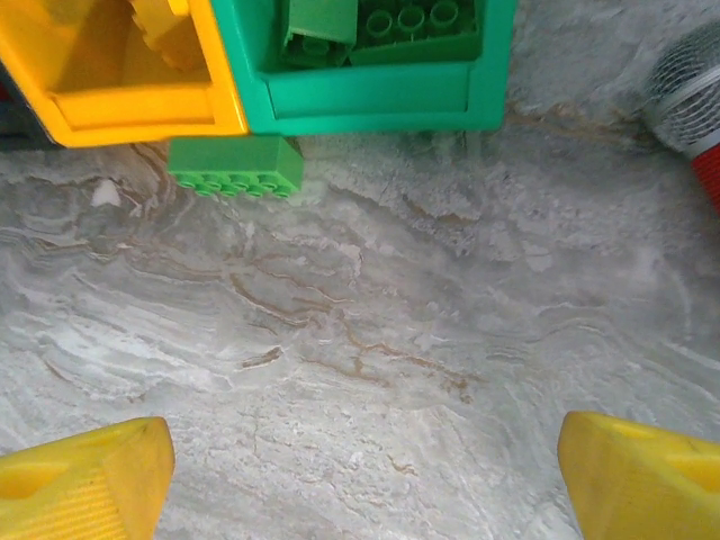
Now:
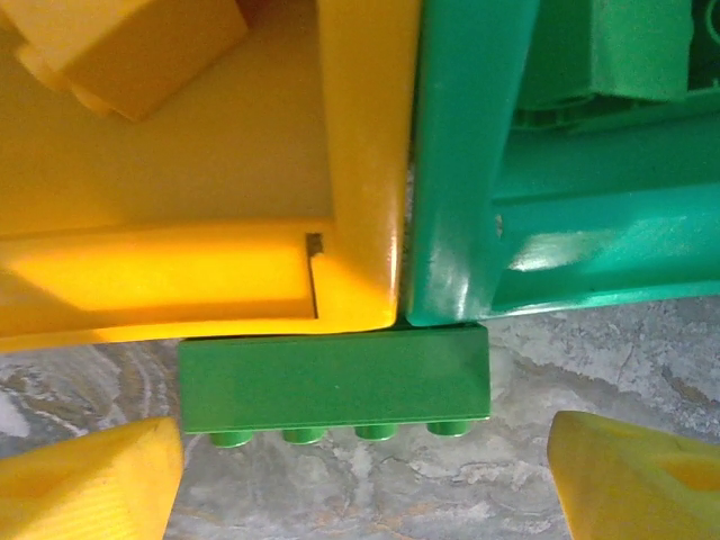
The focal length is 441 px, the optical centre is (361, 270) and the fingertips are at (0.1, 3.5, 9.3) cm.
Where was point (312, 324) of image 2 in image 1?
[214, 127]
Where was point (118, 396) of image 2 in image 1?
[157, 191]
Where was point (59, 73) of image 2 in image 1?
[154, 40]
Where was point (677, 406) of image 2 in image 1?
[408, 216]
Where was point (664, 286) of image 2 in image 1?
[351, 116]
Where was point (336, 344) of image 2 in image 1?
[226, 140]
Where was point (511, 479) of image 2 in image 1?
[318, 246]
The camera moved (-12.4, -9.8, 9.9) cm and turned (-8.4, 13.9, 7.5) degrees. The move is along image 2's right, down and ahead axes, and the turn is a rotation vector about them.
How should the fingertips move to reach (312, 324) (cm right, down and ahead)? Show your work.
Same point in image 1: (214, 127)
Lens distortion: small
With the camera's turn undone = (214, 127) rotated by (8.4, -13.9, -7.5) degrees = (40, 59)
Disparity in x = 40 - 312 = -272 px
Pixels from centre = 40 - 361 = -321 px
Depth = (focal length * move right - pixels from centre * move ahead) / disparity = (441 * (-12.4) - (-321) * 9.9) / (-272) = (-5468.4 - (-3177.9)) / (-272) = -2290.5 / (-272) = 8.4 cm
Right of the camera = (x - centre x) * depth / focal length = (312 - 361) * 8.4 / 441 = -0.9 cm
Down from the camera = (y - centre y) * depth / focal length = (324 - 270) * 8.4 / 441 = 1.0 cm
From the fingertips = (right, down, depth) - fingertips = (-0.9, 1.0, 8.4) - (0.1, 3.5, 9.3) = (-1.0, -2.5, -0.9) cm
If I closed now, would that point be between the fingertips? no
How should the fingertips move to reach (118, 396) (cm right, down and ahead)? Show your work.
Same point in image 1: (157, 191)
Lens distortion: small
With the camera's turn undone = (157, 191) rotated by (8.4, -13.9, -7.5) degrees = (-20, 144)
Disparity in y = 144 - 396 = -252 px
Pixels from centre = 144 - 270 = -126 px
Depth = (focal length * move down - pixels from centre * move ahead) / disparity = (441 * (-9.8) - (-126) * 9.9) / (-252) = (-4321.8 - (-1247.4)) / (-252) = -3074.4 / (-252) = 12.2 cm
Right of the camera = (x - centre x) * depth / focal length = (118 - 361) * 12.2 / 441 = -6.7 cm
Down from the camera = (y - centre y) * depth / focal length = (396 - 270) * 12.2 / 441 = 3.5 cm
From the fingertips = (right, down, depth) - fingertips = (-6.7, 3.5, 12.2) - (0.1, 3.5, 9.3) = (-6.8, 0.0, 2.9) cm
If I closed now, would that point be between the fingertips? no
